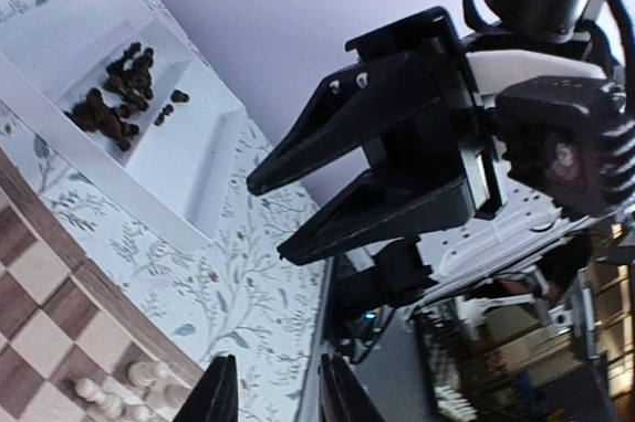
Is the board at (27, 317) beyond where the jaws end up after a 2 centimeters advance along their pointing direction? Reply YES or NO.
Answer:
YES
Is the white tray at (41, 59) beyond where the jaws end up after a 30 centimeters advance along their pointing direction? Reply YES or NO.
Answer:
NO
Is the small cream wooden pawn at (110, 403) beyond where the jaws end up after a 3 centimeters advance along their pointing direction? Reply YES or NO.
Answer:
YES
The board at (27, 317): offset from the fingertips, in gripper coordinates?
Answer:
14.0 centimeters to the left, 5.5 centimeters down and 5.7 centimeters forward
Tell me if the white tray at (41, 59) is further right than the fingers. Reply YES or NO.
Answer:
NO
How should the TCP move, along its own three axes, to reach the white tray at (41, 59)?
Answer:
22.3 centimeters to the left, 6.3 centimeters up and 25.2 centimeters forward
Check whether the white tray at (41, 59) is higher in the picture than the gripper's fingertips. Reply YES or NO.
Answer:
YES
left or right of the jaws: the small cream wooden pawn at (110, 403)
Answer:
Left
